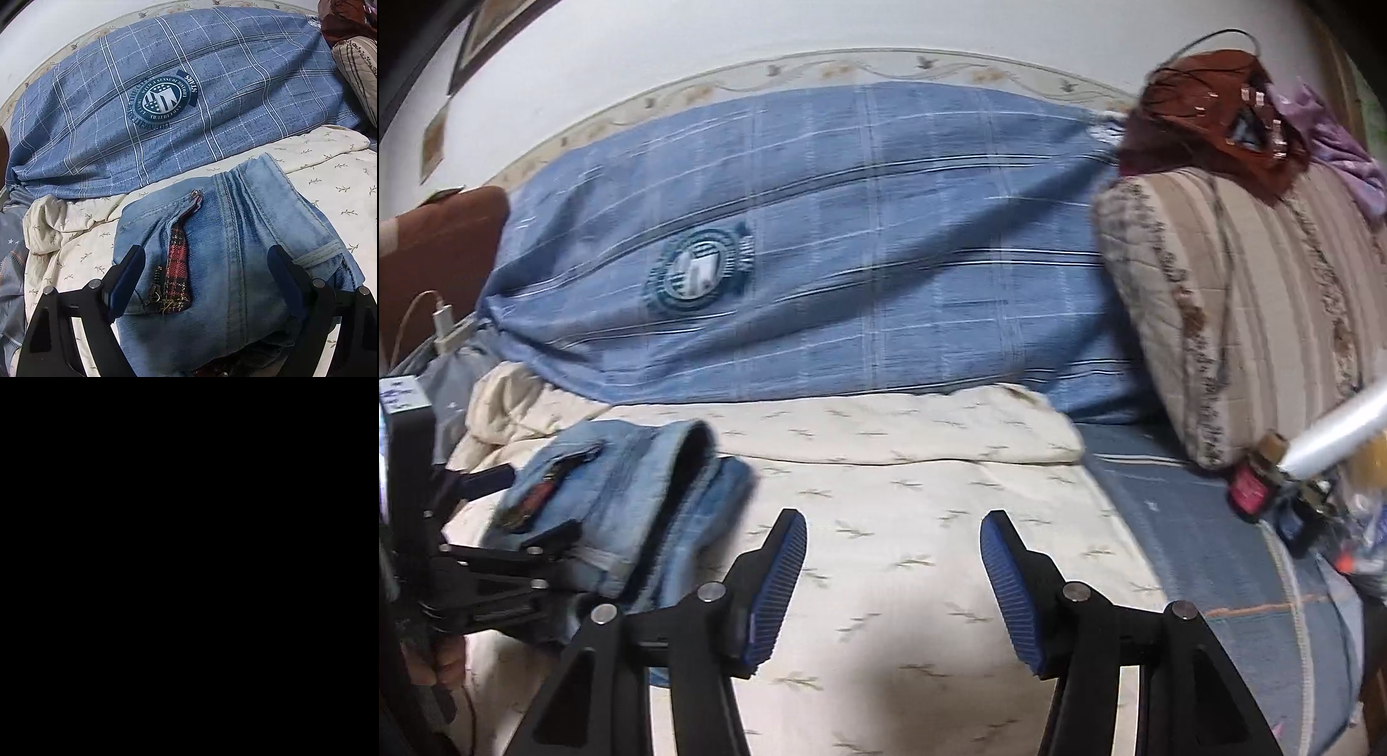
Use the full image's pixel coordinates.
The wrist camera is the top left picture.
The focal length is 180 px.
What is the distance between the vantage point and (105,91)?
1.120 ft

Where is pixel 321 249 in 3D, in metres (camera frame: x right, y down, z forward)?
(0.091, 0.041, 0.091)

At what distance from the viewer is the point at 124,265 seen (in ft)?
0.283

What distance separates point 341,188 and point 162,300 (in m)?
0.272

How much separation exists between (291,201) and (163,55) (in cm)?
40.2

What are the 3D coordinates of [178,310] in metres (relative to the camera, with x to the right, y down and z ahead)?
(-0.008, 0.078, 0.095)

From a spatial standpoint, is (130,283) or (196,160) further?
(196,160)

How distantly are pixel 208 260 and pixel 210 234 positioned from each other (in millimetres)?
24

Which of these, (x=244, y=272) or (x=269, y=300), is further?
(x=244, y=272)

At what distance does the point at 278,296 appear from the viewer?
8.5 cm

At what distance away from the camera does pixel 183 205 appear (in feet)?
0.564

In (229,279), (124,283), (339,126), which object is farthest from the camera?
(339,126)

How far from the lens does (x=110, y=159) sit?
1.184ft

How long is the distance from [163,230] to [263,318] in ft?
0.352

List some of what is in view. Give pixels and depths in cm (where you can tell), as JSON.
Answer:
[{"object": "blue checked pillow", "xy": [206, 87], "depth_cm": 34.4}, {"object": "cream leaf-print quilt", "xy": [366, 209]}]

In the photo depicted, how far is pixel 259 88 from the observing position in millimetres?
316

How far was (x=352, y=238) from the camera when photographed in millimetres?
133

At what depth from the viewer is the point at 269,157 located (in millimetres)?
176
